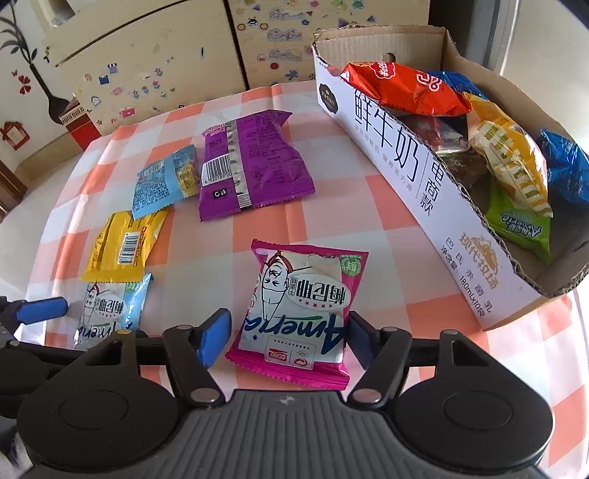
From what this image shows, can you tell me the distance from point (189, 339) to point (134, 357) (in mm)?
26

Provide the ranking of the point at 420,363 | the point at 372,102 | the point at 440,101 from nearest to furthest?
the point at 420,363 → the point at 440,101 → the point at 372,102

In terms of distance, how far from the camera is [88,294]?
17.4cm

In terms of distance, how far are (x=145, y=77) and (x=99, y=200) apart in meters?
0.19

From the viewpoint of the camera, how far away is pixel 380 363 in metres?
0.07

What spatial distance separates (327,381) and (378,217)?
0.12 m

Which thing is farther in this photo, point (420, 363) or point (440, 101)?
point (440, 101)

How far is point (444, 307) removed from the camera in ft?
0.50

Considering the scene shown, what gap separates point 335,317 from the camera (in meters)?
0.12

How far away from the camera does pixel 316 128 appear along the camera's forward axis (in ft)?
0.83

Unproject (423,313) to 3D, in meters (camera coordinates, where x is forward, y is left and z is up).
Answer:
(0.154, -0.086, -0.039)

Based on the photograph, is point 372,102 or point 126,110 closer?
point 372,102

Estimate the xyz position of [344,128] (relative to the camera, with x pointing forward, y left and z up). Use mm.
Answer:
(240, -54, 118)

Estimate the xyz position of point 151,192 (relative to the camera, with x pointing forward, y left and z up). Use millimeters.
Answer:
(210, 116, 51)

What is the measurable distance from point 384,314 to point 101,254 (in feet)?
0.71

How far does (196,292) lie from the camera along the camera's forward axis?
0.602 feet

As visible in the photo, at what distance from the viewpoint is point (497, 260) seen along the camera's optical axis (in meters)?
0.11

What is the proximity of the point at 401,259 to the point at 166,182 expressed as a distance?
19.7 centimetres

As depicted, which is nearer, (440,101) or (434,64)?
(440,101)

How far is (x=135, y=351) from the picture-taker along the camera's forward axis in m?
0.07

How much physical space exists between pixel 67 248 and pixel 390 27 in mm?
424

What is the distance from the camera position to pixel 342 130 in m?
0.25

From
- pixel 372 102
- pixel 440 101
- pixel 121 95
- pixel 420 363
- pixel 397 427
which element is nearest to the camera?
pixel 397 427
